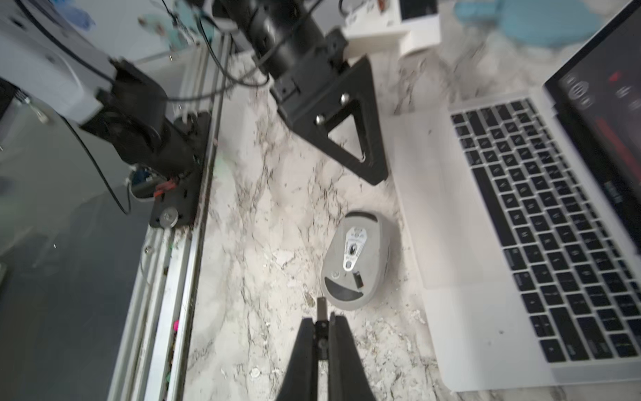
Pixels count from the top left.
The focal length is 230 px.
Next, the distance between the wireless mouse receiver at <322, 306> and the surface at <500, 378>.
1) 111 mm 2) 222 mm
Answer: 2
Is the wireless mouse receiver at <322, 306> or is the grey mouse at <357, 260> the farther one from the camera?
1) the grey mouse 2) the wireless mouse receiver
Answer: 1
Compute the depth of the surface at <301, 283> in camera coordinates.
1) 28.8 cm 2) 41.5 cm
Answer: 1
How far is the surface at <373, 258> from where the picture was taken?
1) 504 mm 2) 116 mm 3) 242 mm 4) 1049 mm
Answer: 3
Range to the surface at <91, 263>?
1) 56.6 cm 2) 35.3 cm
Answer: 2
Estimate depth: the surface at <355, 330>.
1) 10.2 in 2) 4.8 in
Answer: 1
